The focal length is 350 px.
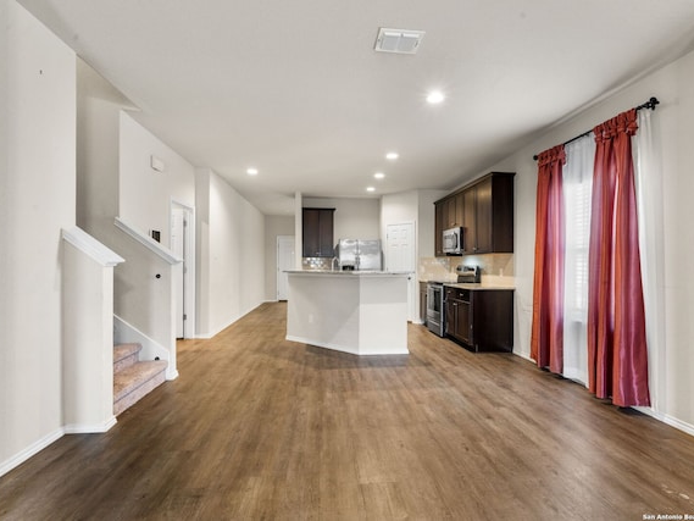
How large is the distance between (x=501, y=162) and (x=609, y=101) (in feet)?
6.66

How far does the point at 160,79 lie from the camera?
117 inches

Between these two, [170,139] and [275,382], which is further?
[170,139]

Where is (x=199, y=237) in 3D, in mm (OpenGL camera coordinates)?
(-2329, 367, -5679)

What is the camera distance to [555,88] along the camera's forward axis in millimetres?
2974

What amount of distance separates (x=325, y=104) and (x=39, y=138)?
7.03ft

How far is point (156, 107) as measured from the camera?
353 cm

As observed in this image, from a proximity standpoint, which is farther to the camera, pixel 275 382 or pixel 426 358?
pixel 426 358

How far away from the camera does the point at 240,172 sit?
5.96 metres

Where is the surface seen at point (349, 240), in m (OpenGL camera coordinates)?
(0.06, 0.43, -7.79)

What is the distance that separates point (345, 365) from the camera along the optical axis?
4252 millimetres

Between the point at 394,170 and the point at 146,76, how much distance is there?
3708mm

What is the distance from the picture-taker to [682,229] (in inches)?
99.1

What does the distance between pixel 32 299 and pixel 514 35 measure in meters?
3.49

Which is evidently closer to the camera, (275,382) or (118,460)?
(118,460)

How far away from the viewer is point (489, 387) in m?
3.43

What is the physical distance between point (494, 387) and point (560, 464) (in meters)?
1.35

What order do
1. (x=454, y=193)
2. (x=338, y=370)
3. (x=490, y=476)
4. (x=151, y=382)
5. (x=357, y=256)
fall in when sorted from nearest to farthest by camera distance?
(x=490, y=476)
(x=151, y=382)
(x=338, y=370)
(x=454, y=193)
(x=357, y=256)

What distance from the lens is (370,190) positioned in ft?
24.2

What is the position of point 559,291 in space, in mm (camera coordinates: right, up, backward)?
(2244, -322, -3672)

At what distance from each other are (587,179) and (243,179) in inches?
207

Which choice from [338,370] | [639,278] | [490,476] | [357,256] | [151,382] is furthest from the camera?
[357,256]

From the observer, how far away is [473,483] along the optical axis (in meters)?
1.91
